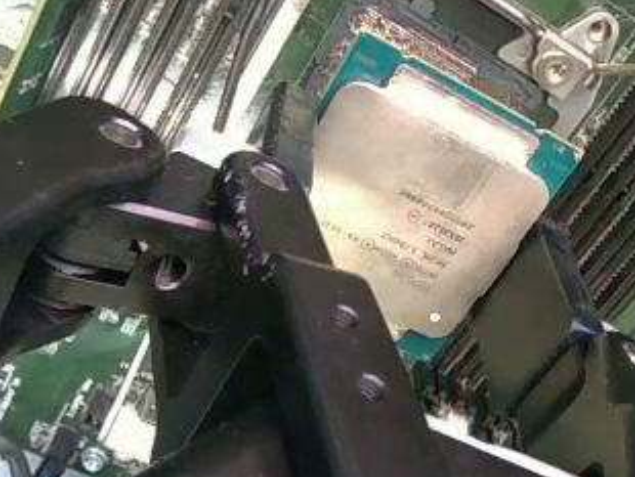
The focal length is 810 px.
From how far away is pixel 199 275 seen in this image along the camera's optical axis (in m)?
0.106

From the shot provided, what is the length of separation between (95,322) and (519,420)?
14.1 centimetres

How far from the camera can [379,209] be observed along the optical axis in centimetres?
14.1

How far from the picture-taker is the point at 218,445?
0.073 m

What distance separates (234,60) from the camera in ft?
0.634

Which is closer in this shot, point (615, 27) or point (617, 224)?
point (615, 27)

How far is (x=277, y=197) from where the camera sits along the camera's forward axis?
0.108 m

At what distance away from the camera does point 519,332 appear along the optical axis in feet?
0.443

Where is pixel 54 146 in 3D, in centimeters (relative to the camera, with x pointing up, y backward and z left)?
(1.1, -9.6, 3.1)

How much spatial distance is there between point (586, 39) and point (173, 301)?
0.423 feet

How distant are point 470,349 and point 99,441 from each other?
4.59 inches

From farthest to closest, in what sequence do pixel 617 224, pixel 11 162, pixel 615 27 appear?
1. pixel 617 224
2. pixel 615 27
3. pixel 11 162

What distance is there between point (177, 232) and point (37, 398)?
16.2cm

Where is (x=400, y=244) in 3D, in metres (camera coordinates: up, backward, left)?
(-0.001, -0.144, -0.015)

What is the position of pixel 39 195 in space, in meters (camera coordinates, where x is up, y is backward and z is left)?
(0.005, -0.088, 0.029)

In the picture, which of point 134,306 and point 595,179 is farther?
point 595,179

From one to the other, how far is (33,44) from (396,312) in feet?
0.297

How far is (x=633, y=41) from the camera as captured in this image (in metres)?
0.189

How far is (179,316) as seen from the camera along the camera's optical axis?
0.108m

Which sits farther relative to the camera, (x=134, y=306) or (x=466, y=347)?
(x=466, y=347)

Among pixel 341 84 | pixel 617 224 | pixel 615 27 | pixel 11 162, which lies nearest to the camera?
pixel 11 162

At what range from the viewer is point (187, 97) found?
0.197 metres

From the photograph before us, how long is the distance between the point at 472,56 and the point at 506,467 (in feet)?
0.405
